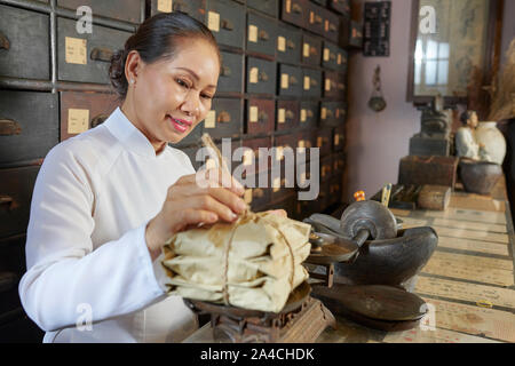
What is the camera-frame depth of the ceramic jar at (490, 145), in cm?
393.9
